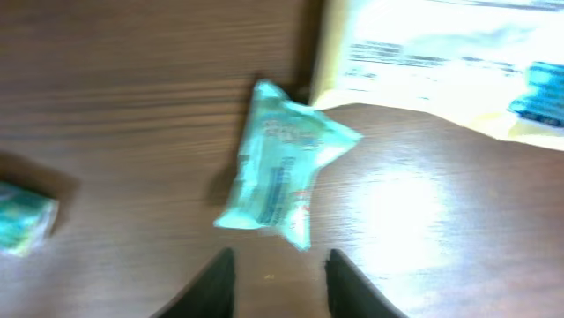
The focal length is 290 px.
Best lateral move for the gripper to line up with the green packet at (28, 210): left.
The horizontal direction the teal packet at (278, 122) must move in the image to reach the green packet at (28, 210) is left.
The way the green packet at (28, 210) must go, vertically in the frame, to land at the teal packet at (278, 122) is up.
